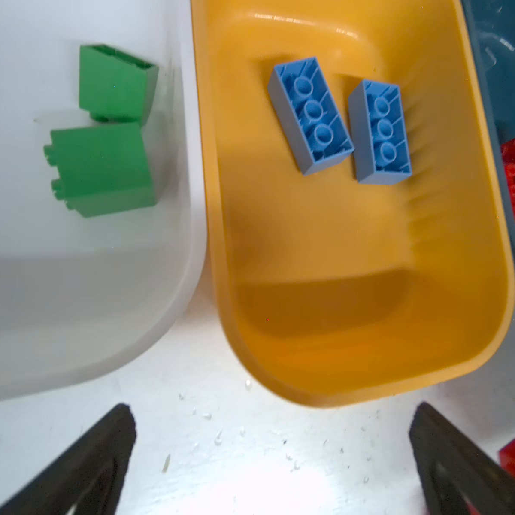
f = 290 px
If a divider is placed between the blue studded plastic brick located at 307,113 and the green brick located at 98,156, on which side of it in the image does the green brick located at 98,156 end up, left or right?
left

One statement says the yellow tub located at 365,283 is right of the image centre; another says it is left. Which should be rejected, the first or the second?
the second

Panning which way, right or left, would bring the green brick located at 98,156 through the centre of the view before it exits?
left

